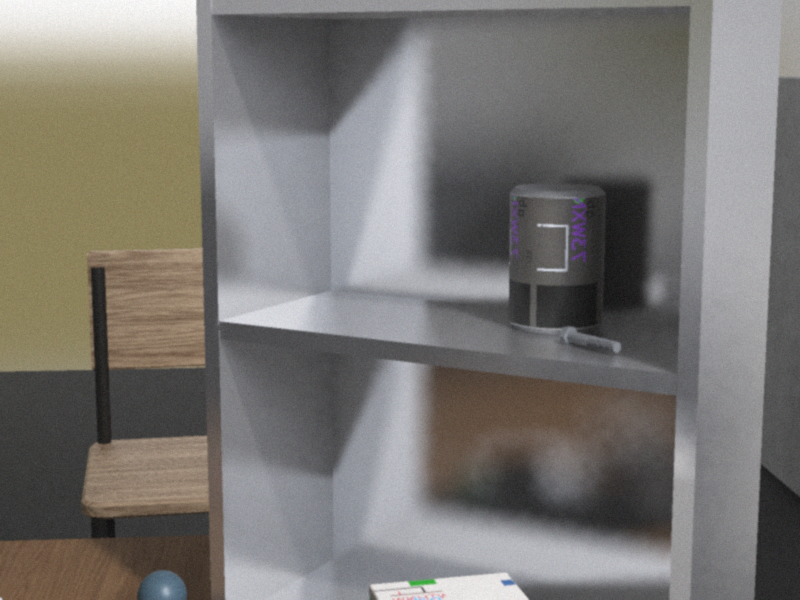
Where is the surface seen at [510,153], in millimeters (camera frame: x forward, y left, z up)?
(1152, -92, 122)

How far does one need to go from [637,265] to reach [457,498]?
0.898ft

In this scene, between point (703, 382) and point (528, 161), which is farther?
point (528, 161)

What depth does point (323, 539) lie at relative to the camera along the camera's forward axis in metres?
1.288

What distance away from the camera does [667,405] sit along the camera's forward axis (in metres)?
1.117

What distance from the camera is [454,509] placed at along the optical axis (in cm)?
123.2

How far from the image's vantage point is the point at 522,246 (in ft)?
3.486

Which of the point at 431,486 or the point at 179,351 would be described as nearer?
the point at 431,486

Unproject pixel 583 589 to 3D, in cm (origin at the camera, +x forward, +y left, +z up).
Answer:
(118.1, -15.7, -24.7)

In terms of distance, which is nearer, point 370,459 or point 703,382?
point 703,382

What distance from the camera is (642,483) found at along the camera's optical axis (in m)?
1.139

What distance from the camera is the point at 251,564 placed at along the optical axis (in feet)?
3.897

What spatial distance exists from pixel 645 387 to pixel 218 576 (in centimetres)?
42.2

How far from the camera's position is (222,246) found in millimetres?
1113

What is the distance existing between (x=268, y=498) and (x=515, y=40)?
444mm

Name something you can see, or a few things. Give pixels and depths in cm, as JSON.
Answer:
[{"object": "can", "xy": [556, 257], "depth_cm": 105.0}]

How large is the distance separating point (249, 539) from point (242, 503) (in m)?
0.036

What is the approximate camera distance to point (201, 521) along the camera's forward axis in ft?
12.192
